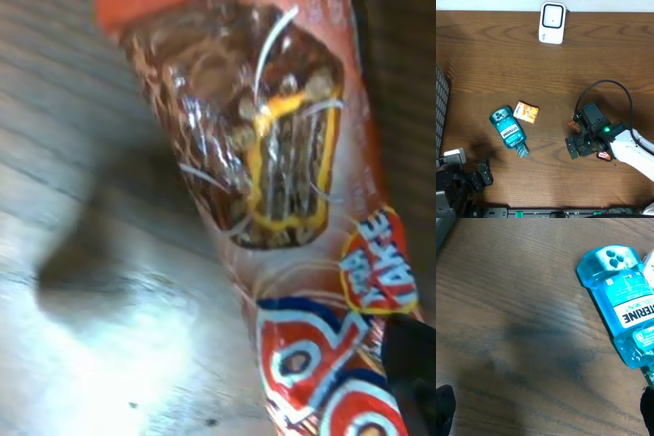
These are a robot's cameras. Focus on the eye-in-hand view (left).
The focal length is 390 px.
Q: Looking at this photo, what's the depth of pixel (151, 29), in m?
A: 0.071 m
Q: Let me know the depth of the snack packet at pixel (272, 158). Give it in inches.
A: 2.9 in
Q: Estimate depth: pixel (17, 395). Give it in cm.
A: 11.8 cm
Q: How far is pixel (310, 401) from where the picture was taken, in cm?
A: 9.2 cm
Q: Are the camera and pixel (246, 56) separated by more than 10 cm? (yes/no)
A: no
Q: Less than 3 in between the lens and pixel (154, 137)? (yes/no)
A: no
